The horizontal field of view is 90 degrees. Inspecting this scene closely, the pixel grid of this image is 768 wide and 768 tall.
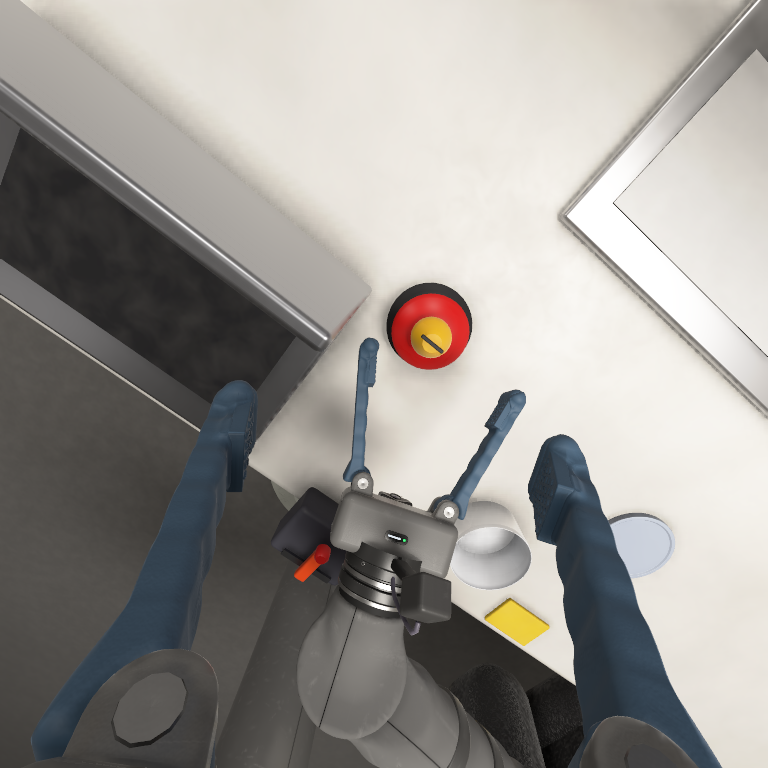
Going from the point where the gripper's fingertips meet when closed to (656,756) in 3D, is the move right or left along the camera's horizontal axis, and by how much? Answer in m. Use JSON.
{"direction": "right", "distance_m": 0.037}

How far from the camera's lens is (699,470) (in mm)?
517

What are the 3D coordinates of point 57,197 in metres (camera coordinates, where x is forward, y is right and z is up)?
(0.434, -0.369, 0.211)

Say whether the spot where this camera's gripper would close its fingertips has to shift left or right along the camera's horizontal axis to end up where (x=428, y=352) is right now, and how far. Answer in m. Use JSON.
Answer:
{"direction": "right", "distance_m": 0.040}

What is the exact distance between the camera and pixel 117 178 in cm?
19.8

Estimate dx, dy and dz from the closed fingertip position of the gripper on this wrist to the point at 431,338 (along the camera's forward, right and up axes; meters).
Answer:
(0.215, 0.042, 0.071)

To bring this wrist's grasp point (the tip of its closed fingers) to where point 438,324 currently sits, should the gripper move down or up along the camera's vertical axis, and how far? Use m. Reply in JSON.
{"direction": "up", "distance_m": 0.086}

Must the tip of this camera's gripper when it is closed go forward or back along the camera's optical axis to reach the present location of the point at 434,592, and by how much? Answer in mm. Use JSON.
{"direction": "forward", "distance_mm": 55}

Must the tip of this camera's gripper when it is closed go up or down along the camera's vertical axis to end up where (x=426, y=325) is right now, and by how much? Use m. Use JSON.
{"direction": "up", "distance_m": 0.085}

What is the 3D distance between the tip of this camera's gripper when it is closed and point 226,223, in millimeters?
187

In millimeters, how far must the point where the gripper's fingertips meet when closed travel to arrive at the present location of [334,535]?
164

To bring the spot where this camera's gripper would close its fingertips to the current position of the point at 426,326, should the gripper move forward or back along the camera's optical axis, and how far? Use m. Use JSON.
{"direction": "forward", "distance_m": 0.221}

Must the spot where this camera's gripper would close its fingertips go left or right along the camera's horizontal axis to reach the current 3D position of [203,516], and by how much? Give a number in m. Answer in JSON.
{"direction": "left", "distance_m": 0.052}

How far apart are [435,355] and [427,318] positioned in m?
0.04

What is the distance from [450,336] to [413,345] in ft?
0.13

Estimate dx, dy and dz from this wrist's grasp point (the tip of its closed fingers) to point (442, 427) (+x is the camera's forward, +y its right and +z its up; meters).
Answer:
(0.346, 0.073, -0.034)

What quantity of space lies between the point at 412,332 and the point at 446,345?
0.129 feet

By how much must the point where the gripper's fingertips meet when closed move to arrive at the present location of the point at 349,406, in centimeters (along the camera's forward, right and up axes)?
(34.5, -5.3, -0.6)

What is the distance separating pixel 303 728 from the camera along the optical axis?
618 mm

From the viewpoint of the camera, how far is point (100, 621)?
1.77 metres
